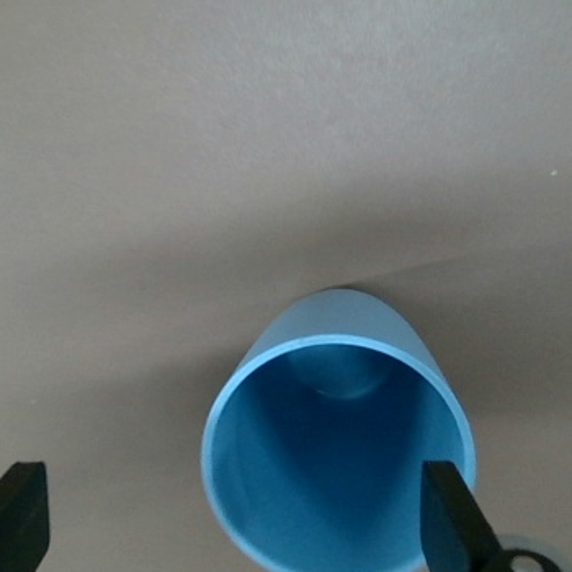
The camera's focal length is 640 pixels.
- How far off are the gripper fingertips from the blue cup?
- 12.2 centimetres
